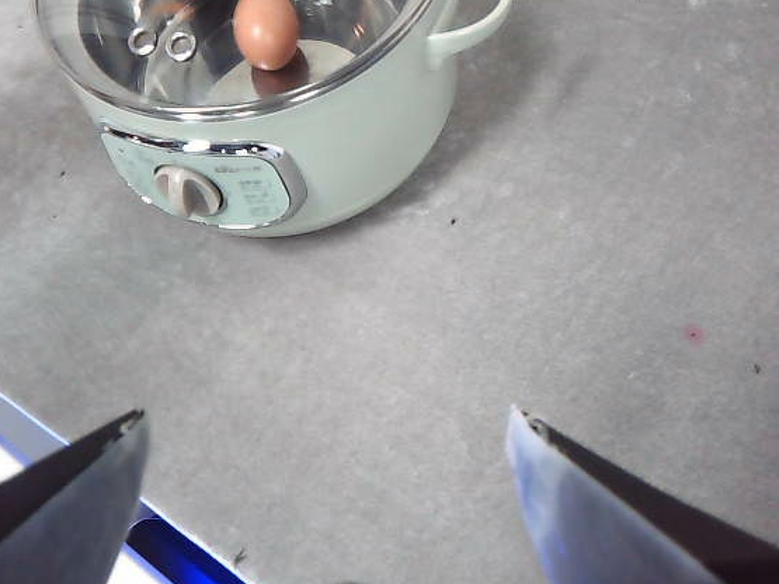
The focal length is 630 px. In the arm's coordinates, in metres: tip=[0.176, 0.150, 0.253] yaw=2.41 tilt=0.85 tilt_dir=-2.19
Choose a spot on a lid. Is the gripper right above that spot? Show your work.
Lid: at (121, 27)
Spot straight below the gripper: (392, 552)
Error right in the image ≈ -0.154 m
Error up in the image ≈ 0.297 m
Image right, in the arm's axes = (cos(yaw), sin(yaw)) = (cos(2.41), sin(2.41)) = (-0.744, 0.668)
Image up, in the arm's axes = (-sin(yaw), cos(yaw)) = (-0.668, -0.744)
Move = error right · image right + error up · image up = -0.154 · (-0.744, 0.668) + 0.297 · (-0.668, -0.744) = (-0.084, -0.324) m
Goal = tip + move = (0.176, 0.150) + (-0.084, -0.324) = (0.092, -0.174) m
Distance to move = √((-0.084)² + (-0.324)²) = 0.335 m
Lined up (within 0.02 m)? 0.335 ≥ 0.02, so no
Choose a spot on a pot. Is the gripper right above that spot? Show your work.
Pot: at (344, 138)
Spot straight below the gripper: (392, 552)
Error right in the image ≈ -0.015 m
Error up in the image ≈ 0.200 m
Image right, in the arm's axes = (cos(yaw), sin(yaw)) = (cos(2.41), sin(2.41)) = (-0.744, 0.668)
Image up, in the arm's axes = (-sin(yaw), cos(yaw)) = (-0.668, -0.744)
Move = error right · image right + error up · image up = -0.015 · (-0.744, 0.668) + 0.200 · (-0.668, -0.744) = (-0.122, -0.159) m
Goal = tip + move = (0.176, 0.150) + (-0.122, -0.159) = (0.054, -0.009) m
Distance to move = √((-0.122)² + (-0.159)²) = 0.200 m
Lined up (within 0.02 m)? 0.200 ≥ 0.02, so no
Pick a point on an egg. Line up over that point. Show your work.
Egg: at (267, 27)
Spot straight below the gripper: (392, 552)
Error right in the image ≈ -0.065 m
Error up in the image ≈ 0.306 m
Image right, in the arm's axes = (cos(yaw), sin(yaw)) = (cos(2.41), sin(2.41)) = (-0.744, 0.668)
Image up, in the arm's axes = (-sin(yaw), cos(yaw)) = (-0.668, -0.744)
Move = error right · image right + error up · image up = -0.065 · (-0.744, 0.668) + 0.306 · (-0.668, -0.744) = (-0.156, -0.271) m
Goal = tip + move = (0.176, 0.150) + (-0.156, -0.271) = (0.020, -0.121) m
Distance to move = √((-0.156)² + (-0.271)²) = 0.313 m
Lined up already (within 0.02 m)? 0.313 ≥ 0.02, so no
